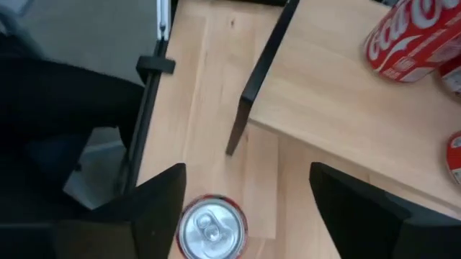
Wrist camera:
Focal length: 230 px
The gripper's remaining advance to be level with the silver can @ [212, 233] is 2.2 inches.
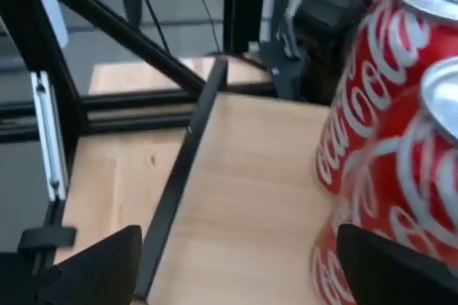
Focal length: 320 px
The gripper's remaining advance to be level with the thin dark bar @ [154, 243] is 1.8 inches.
